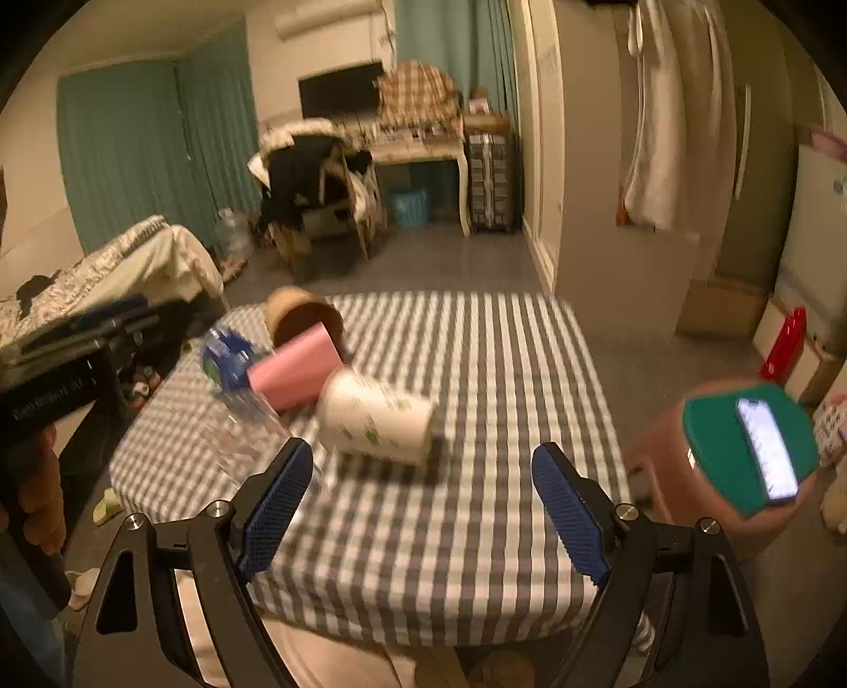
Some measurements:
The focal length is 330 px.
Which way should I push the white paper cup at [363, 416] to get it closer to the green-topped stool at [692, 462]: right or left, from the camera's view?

Right

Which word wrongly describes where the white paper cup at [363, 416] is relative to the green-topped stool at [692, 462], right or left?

Right

